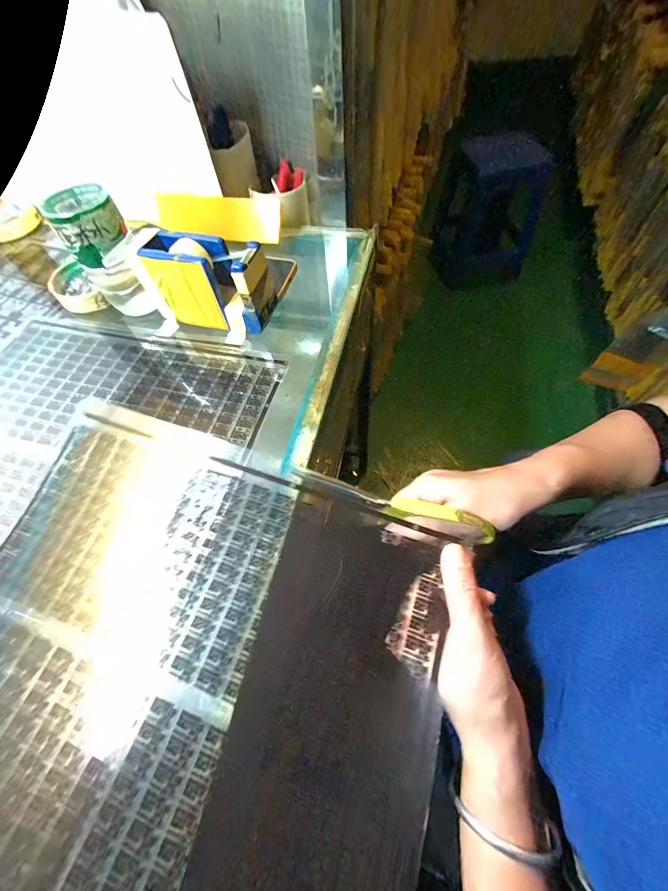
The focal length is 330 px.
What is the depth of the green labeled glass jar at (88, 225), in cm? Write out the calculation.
Edge pixels: (48, 196), (103, 267)
Real size ~ 9.0 cm
Size in the image = sqrt((103 - 48)**2 + (267 - 196)**2) = 90 px
Depth = focal length * real size / size in the image = 330 * 9.0 / 90 = 33.0 cm
